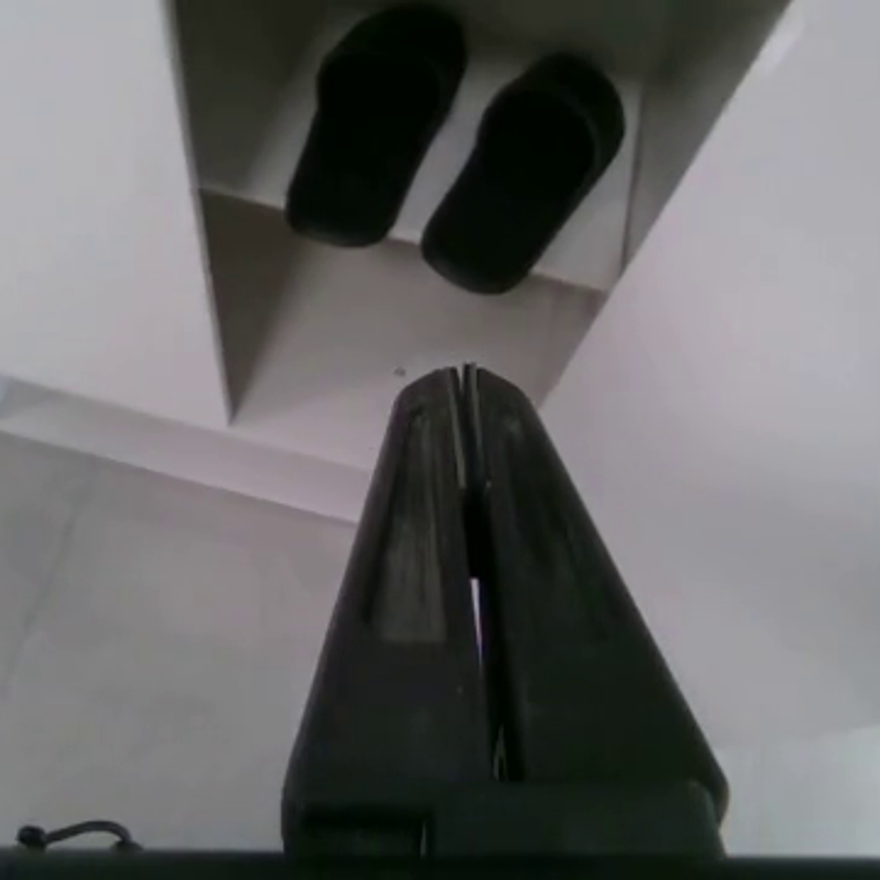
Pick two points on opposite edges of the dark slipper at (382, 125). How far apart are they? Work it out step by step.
Actual size ≈ 9.0 cm
Endpoints: (318, 101), (428, 143)
Apparent size = sqrt((428 - 318)^2 + (143 - 101)^2) = 118 px
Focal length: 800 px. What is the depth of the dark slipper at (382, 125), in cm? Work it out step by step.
Distance = focal length * actual size / apparent size = 800 * 9.0 / 118 = 61.0 cm
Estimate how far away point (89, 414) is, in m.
0.928
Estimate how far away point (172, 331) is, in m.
0.651
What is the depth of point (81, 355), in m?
0.719
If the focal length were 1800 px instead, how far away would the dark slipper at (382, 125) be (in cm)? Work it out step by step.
Distance = focal length * actual size / apparent size = 1800 * 9.0 / 118 = 137.3 cm
